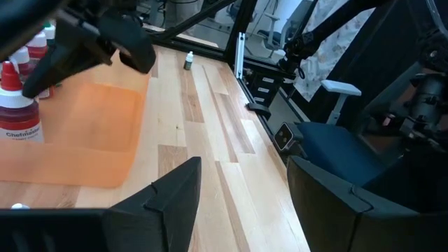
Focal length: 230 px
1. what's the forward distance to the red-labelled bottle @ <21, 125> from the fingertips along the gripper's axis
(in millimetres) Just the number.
122
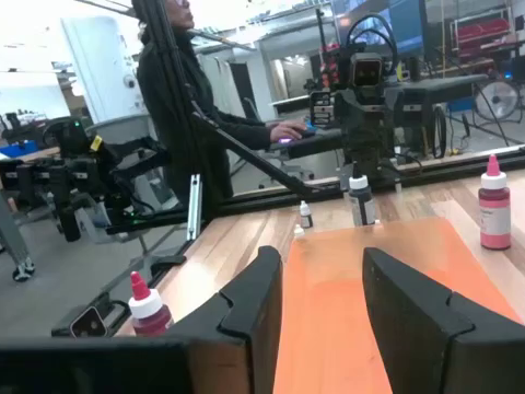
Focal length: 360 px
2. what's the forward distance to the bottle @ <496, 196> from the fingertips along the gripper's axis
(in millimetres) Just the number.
305
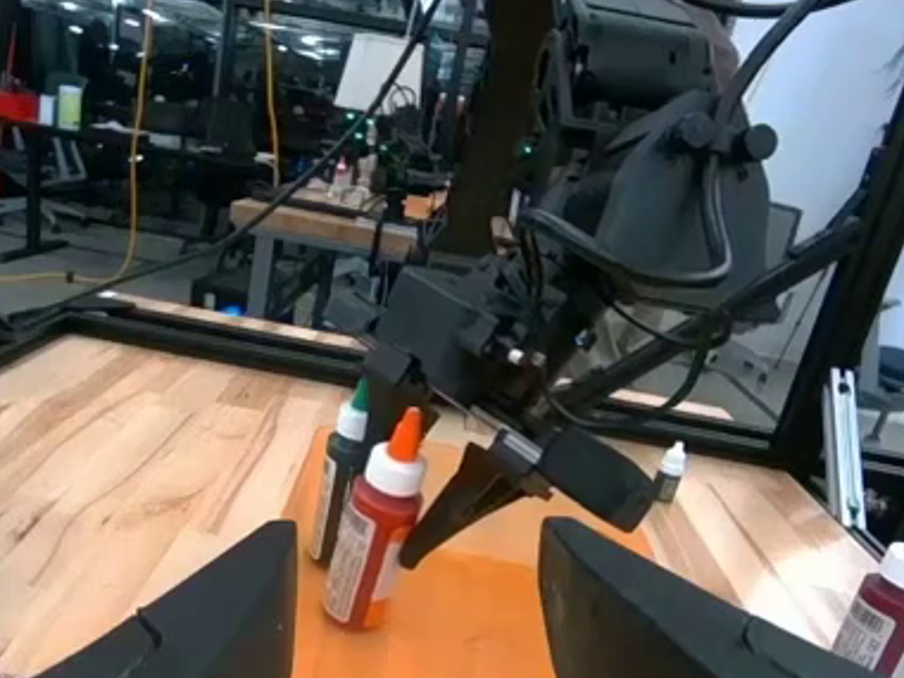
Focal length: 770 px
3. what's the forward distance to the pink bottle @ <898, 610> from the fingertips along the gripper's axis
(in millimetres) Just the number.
216
